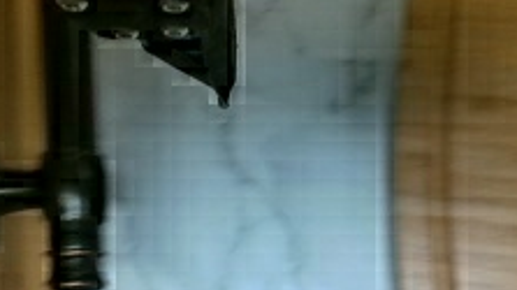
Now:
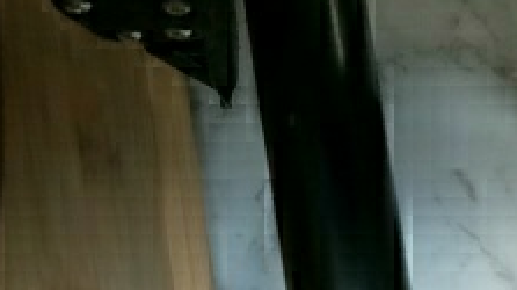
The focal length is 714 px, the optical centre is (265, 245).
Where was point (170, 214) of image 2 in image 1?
[26, 42]
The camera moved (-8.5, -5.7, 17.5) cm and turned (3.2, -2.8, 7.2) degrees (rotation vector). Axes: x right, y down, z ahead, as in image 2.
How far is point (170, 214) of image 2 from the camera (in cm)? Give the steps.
Match in image 1: (26, 42)
Lens distortion: small
With the camera's turn undone = (26, 42) rotated by (-3.2, 2.8, -7.2) degrees = (47, 115)
Disparity in x = 47 - 170 = -123 px
Pixels from centre = 47 - 265 = -218 px
Depth = (focal length * move right - pixels from centre * move ahead) / disparity = (714 * (-8.5) - (-218) * 17.5) / (-123) = (-6069 - (-3815)) / (-123) = -2254 / (-123) = 18.3 cm
